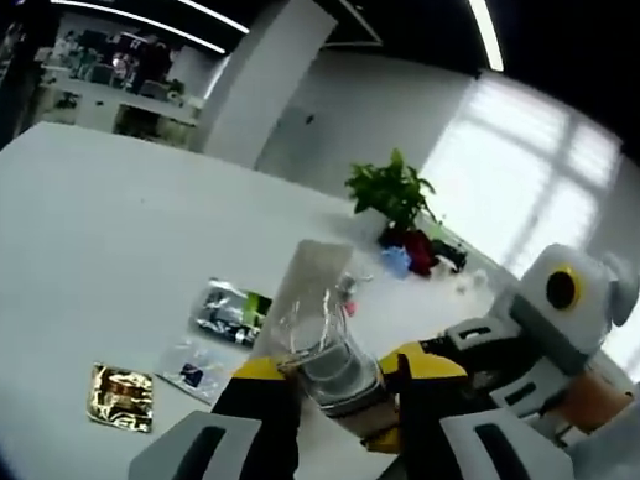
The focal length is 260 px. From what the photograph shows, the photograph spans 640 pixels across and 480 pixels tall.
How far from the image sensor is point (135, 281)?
0.917ft

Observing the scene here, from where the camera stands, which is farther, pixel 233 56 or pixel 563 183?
pixel 233 56

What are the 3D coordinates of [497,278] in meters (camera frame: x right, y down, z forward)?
(1.379, 0.305, 1.703)

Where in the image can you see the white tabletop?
[81, 260]

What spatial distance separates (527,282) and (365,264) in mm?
647

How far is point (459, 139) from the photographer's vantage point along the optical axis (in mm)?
2064

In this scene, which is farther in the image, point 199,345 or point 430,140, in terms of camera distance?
point 430,140

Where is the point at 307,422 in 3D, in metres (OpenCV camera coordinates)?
(-0.017, 0.192, 0.229)

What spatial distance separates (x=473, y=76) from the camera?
76.46 inches

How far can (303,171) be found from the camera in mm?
3063

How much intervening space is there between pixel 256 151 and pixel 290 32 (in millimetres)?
1410

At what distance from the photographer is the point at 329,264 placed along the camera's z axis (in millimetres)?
188

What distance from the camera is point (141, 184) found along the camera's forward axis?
1.667ft

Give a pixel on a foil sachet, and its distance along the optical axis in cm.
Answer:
(232, 311), 33.1 cm

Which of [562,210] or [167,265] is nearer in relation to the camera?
[167,265]

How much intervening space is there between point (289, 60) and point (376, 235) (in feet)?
7.61

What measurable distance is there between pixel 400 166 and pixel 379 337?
78.2cm

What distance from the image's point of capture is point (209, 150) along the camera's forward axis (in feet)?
8.00

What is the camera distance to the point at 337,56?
2.93 metres
